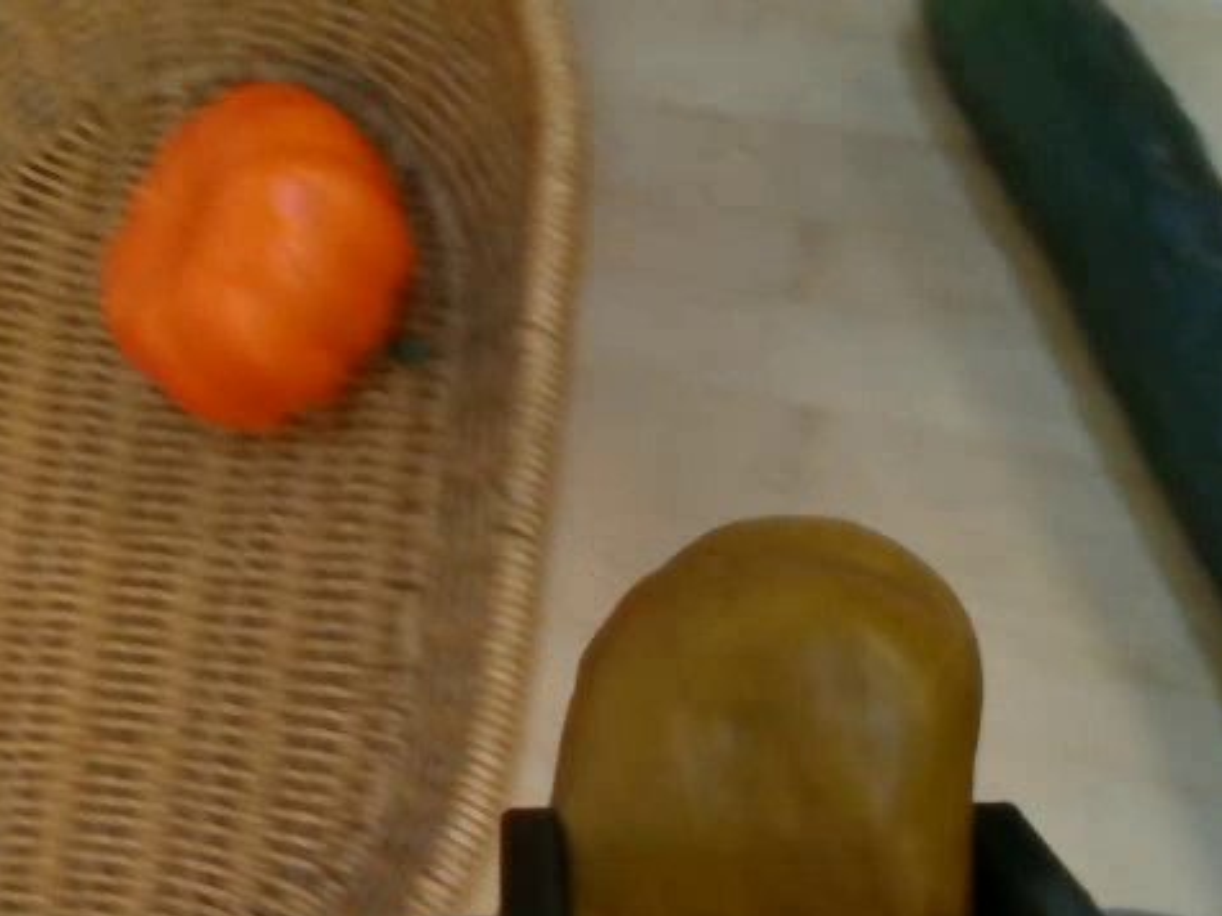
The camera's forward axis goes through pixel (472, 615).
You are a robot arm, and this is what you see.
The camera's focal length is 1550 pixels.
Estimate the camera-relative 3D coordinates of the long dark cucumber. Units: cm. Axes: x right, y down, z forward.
(14.5, -7.1, 33.5)

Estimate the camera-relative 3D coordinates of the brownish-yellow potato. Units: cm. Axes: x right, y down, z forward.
(3.3, 1.6, 16.5)

